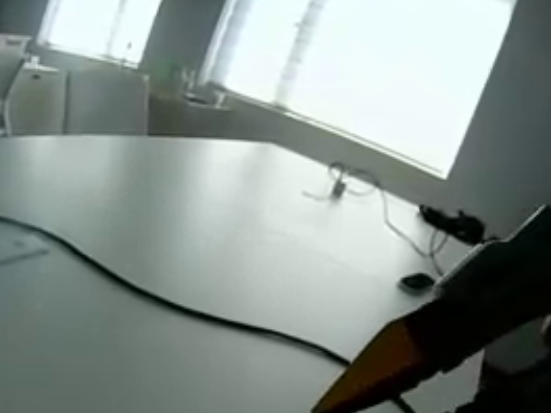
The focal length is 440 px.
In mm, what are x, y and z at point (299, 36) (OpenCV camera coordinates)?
(129, -1106, 2709)

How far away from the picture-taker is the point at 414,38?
2328 mm

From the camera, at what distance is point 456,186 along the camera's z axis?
2174mm

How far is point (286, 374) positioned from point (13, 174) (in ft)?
2.25

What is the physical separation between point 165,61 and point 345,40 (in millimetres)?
1443

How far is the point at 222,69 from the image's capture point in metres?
3.05

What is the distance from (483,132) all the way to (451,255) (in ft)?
3.66

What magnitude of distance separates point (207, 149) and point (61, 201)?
0.89 m

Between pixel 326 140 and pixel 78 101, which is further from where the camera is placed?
pixel 326 140

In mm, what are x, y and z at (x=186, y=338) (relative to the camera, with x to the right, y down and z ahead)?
(-100, 143, 466)

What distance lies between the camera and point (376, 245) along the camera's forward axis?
1073mm

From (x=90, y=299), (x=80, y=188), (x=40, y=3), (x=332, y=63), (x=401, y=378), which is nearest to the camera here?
(x=401, y=378)

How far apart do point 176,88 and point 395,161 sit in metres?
1.54

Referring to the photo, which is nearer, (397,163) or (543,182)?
(543,182)

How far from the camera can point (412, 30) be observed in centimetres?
232.7

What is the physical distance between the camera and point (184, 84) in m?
3.05

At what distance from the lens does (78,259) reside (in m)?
0.56

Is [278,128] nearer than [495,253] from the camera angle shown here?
No

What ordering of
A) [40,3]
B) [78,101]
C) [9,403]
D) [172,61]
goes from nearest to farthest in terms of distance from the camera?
[9,403] < [78,101] < [172,61] < [40,3]

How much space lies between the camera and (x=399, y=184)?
2348 mm

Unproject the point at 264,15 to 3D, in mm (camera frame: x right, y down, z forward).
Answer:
(-105, -1319, 2843)

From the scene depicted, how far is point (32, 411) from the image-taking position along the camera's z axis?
0.29 m

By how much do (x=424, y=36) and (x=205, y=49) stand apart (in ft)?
5.05
